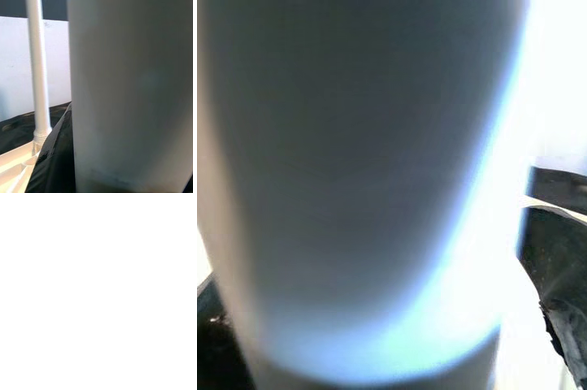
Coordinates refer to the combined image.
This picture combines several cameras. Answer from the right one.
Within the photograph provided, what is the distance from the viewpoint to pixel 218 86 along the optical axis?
0.297 ft

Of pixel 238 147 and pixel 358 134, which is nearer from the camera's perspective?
pixel 358 134

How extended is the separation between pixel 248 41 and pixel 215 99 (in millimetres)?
33

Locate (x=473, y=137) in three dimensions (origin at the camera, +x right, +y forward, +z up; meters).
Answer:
(0.018, 0.075, 0.013)

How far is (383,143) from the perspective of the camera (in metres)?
0.06

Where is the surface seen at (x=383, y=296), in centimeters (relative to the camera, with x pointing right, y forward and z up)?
(-0.2, 5.8, -1.8)

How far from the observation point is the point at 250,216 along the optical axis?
8.4cm

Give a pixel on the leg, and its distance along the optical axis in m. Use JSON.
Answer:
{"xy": [348, 186], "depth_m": 0.060}

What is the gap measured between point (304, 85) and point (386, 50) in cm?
1.7

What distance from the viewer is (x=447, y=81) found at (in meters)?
0.07

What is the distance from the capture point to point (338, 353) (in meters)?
0.06

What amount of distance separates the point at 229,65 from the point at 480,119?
63 mm

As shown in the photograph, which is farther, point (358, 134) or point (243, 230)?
point (243, 230)

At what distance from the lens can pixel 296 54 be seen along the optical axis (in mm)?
61

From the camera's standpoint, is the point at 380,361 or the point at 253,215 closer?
the point at 380,361

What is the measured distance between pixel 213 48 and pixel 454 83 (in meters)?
0.07

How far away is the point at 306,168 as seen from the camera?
2.45 inches

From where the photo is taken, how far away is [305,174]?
6.2 centimetres
